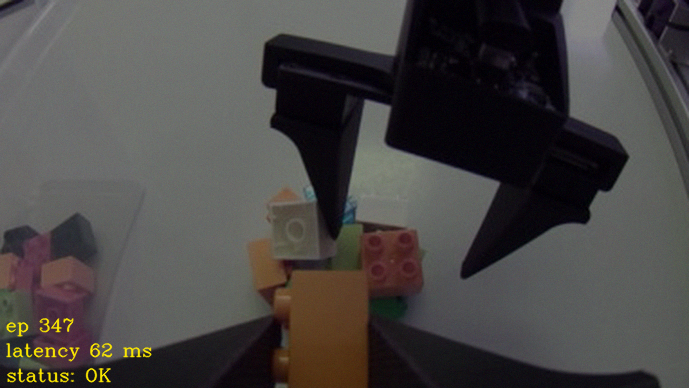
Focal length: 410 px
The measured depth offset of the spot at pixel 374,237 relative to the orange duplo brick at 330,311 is 11.7 cm.
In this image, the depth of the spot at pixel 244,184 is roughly 30.3 cm.
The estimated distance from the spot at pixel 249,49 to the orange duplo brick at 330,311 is 34.8 cm.
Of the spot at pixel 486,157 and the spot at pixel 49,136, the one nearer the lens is the spot at pixel 486,157.
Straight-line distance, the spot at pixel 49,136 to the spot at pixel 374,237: 19.1 cm.
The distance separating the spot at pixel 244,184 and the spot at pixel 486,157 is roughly 23.1 cm.
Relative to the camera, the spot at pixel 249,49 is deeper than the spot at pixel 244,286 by 12.4 cm.
